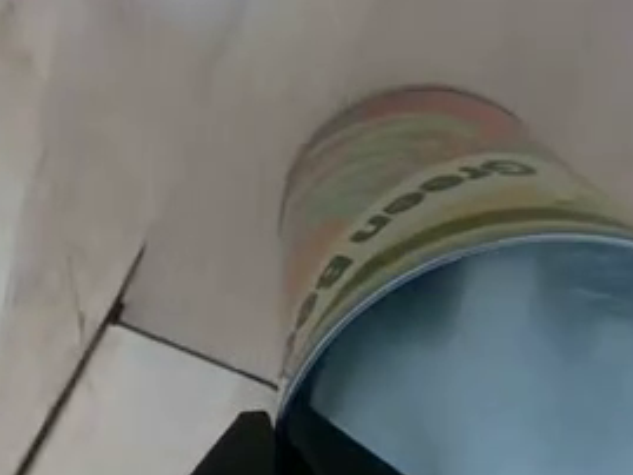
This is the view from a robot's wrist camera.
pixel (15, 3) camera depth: 22 cm
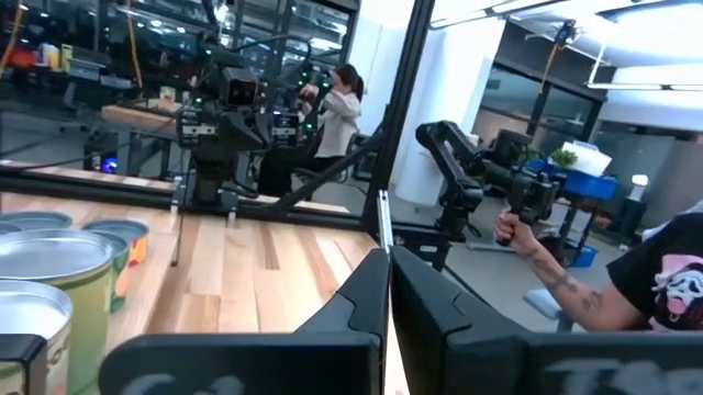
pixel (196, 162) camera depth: 69 cm
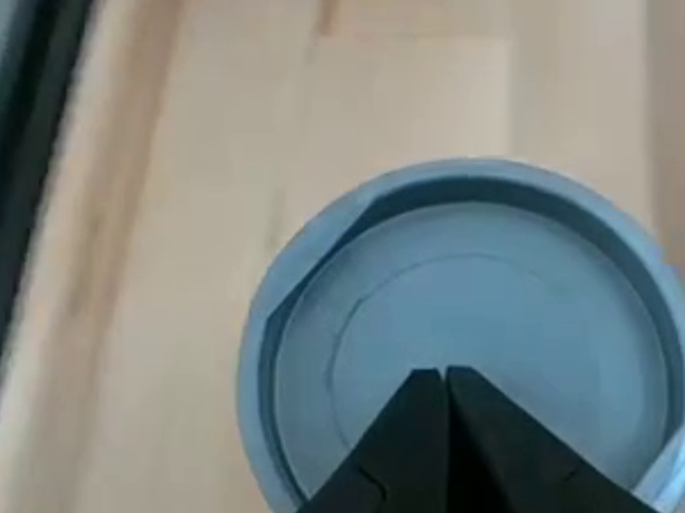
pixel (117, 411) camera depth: 13 cm
